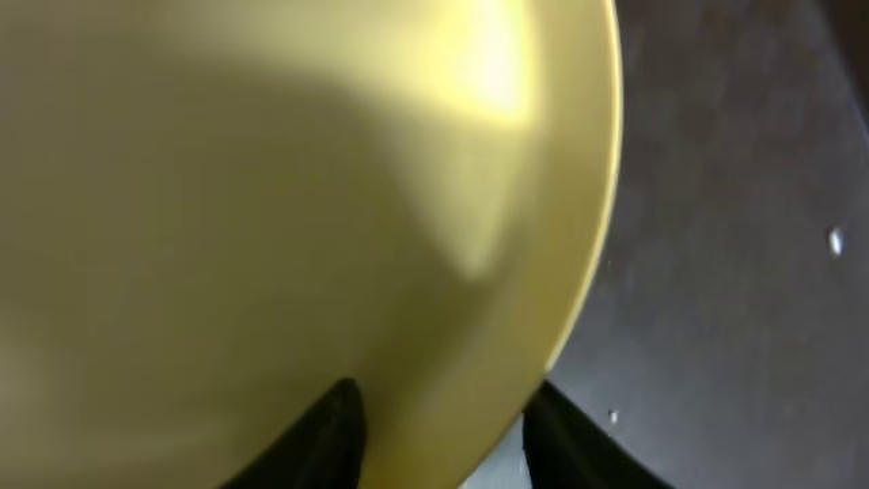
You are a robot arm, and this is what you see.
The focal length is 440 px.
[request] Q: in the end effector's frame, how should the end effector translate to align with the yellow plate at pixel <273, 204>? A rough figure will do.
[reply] 3 cm left, then 4 cm up
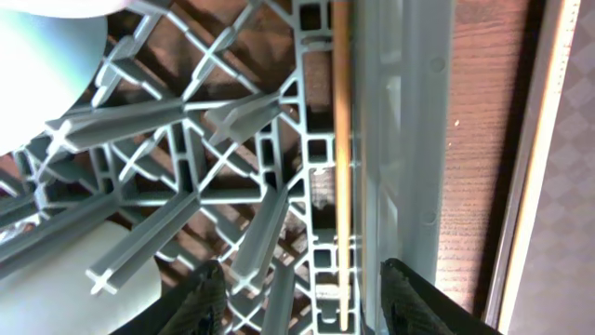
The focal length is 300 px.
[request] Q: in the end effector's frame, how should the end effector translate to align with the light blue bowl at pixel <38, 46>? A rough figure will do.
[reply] 9 cm left, then 6 cm up
